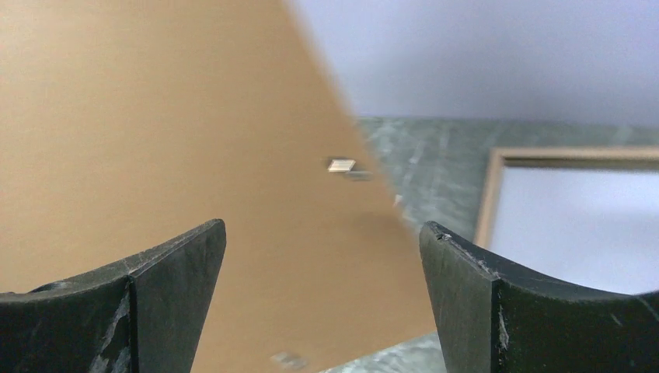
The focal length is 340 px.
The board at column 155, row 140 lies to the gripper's left.
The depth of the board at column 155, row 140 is 21.1cm.
